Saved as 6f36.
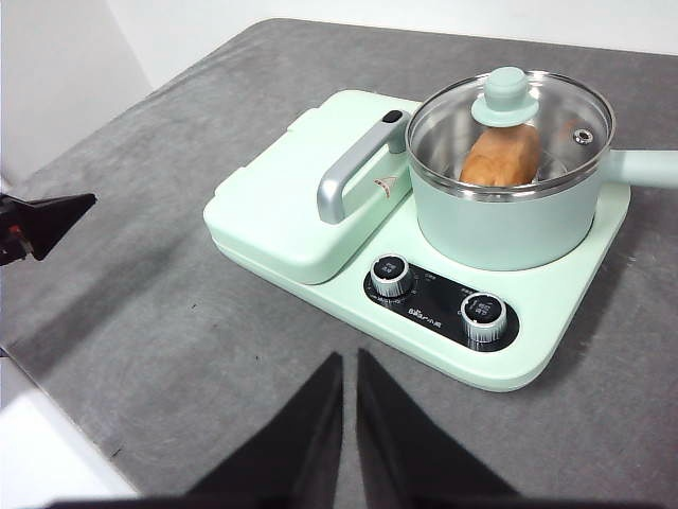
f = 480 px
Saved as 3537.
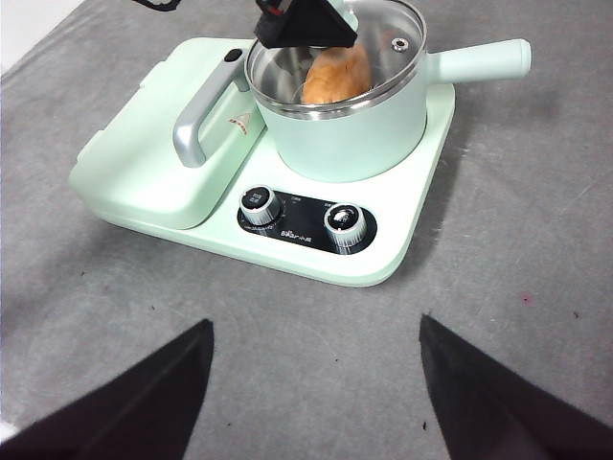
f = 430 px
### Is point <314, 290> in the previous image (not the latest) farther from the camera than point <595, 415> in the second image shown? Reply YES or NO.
YES.

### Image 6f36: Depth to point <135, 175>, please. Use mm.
Around 723mm.

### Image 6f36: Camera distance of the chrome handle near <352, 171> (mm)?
Around 422mm.

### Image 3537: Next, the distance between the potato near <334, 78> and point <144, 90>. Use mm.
Around 262mm.

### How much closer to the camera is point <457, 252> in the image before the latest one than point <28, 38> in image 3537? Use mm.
437mm.

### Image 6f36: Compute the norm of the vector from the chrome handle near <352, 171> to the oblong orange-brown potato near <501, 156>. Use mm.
Around 125mm.

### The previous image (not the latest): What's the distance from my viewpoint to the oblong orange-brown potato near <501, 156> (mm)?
Around 371mm.

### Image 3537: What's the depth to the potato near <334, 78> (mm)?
Around 361mm.

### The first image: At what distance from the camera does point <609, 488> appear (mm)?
Around 326mm.

